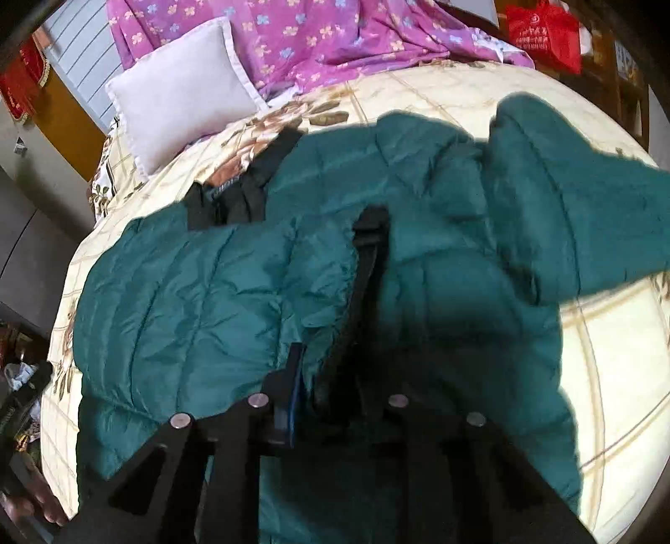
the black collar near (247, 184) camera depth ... 216 millimetres.
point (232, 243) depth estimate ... 162 millimetres.
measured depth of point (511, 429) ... 74 millimetres.
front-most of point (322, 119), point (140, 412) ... Point (140, 412).
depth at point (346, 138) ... 203 millimetres.
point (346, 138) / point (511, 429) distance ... 240 millimetres.
